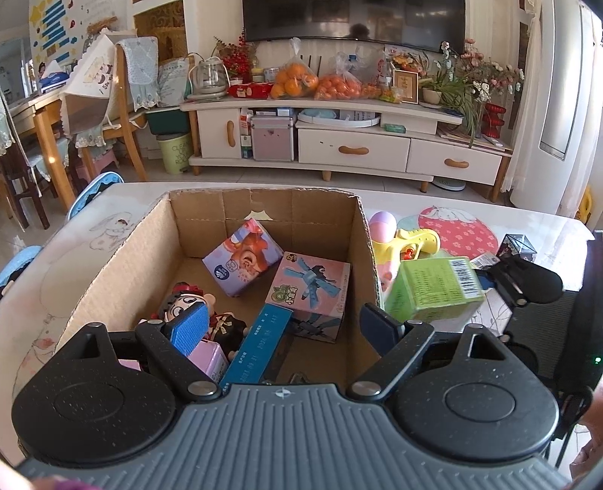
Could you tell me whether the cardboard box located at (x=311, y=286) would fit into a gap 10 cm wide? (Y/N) Y.
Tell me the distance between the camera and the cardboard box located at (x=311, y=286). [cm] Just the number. 27.8
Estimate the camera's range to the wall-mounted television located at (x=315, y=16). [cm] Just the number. 121.5
